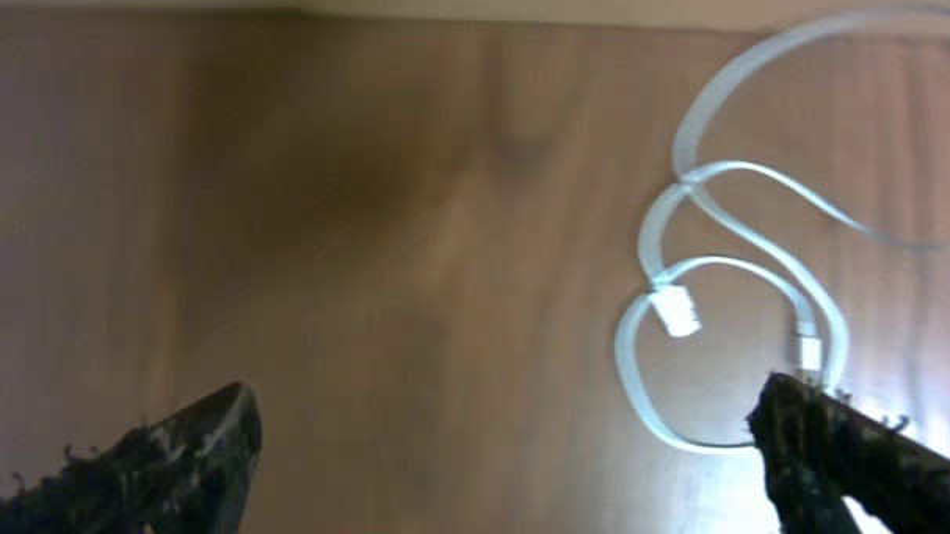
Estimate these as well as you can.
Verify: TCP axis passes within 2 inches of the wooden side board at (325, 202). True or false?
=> False
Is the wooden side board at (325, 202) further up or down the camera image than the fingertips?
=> Up
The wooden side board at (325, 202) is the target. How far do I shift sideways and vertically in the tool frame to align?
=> Left 4.2 inches / down 1.3 inches
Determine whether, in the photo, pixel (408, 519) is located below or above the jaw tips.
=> Below
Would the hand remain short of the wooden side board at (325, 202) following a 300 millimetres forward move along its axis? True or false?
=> False
